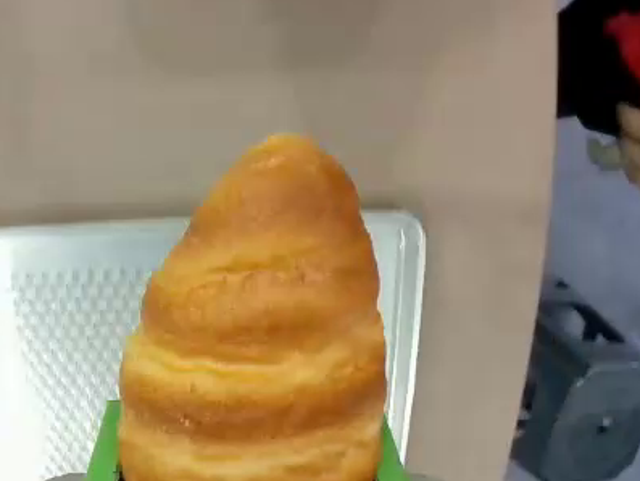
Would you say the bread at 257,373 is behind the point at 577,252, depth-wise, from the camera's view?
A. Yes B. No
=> B
